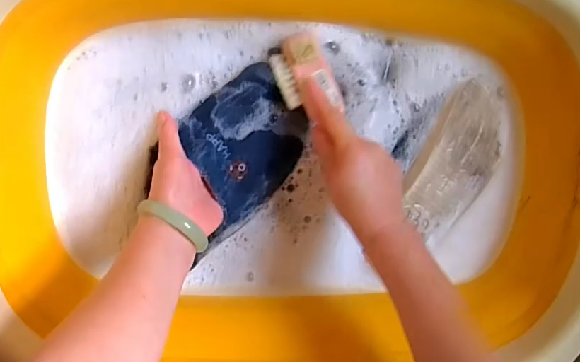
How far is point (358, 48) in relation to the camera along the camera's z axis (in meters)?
0.470

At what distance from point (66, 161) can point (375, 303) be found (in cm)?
39.3

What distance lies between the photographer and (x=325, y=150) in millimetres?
432

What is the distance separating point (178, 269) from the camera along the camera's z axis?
0.363 m

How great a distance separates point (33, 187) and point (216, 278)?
23.2cm

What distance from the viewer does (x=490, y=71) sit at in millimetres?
508

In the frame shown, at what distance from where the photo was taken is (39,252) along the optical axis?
392 mm

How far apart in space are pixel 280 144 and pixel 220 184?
8.0 cm

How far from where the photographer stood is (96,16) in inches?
14.34

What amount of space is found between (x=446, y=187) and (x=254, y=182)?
0.237 meters

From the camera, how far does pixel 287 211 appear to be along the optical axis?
495 mm

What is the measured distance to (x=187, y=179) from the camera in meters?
0.407

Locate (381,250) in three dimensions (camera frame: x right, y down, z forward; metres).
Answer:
(0.084, 0.059, 0.382)

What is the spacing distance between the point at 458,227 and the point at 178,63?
38.2cm

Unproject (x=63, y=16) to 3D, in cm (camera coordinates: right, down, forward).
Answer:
(-19.2, -15.7, 33.4)

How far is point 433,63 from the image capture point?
0.496 metres

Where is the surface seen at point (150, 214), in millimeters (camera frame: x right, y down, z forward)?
(-127, 30, 383)
